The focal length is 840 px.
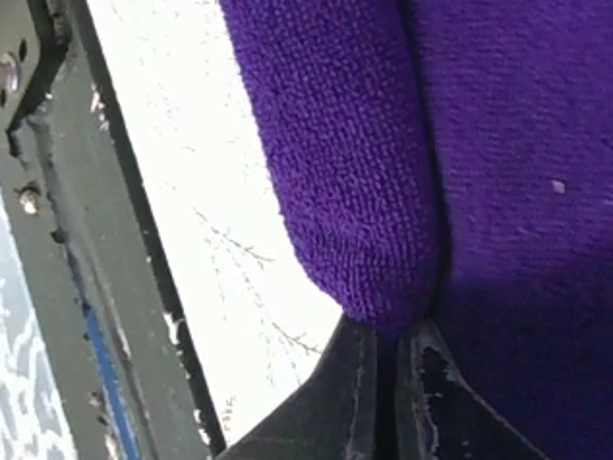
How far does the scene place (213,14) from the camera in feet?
0.70

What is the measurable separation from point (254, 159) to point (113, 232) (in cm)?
9.8

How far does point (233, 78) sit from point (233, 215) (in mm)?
35

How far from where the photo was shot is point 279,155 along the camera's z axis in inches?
5.51

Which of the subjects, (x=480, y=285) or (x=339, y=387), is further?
(x=480, y=285)

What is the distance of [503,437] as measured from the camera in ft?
0.28

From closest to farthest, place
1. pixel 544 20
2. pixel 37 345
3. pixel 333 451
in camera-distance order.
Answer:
pixel 333 451
pixel 544 20
pixel 37 345

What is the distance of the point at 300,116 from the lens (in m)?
0.14

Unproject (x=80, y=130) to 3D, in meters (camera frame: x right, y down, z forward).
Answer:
(-0.077, -0.034, 0.299)

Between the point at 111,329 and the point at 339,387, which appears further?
the point at 111,329

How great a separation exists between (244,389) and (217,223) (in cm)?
4.6

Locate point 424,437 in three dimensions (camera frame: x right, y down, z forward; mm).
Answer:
(13, 22, 88)

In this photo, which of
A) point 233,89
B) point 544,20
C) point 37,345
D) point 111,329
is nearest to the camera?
point 544,20

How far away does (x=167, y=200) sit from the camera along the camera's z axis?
251mm

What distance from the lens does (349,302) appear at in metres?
0.14

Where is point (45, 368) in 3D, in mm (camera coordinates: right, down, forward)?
(-110, 59, 370)

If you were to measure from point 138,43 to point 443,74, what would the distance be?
0.14 metres

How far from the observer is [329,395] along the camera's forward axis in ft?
0.33

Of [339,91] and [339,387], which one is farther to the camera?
[339,91]

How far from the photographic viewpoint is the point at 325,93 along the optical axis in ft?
0.44

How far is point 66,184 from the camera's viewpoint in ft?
1.03

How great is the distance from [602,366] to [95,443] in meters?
0.24

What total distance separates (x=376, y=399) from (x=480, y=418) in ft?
0.05
